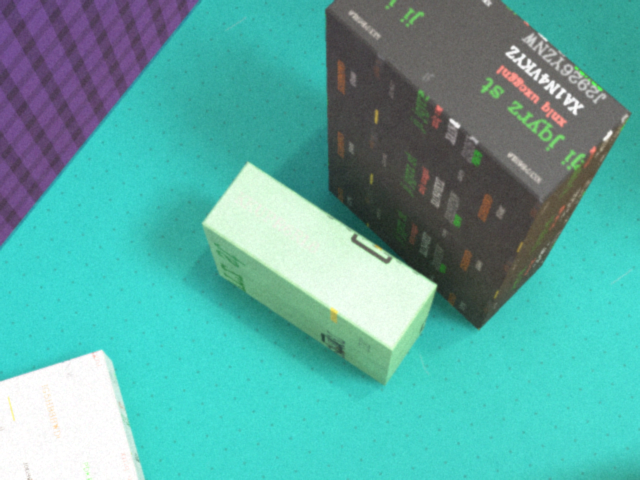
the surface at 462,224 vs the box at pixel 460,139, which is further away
the surface at 462,224

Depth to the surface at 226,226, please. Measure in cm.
46.5 cm

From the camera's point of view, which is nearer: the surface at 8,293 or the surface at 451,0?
the surface at 451,0

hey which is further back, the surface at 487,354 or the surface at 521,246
the surface at 487,354

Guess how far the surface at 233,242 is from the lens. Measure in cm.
46.4 cm

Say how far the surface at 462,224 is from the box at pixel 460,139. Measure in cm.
6.5 cm

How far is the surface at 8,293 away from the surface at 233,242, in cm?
12.4 cm

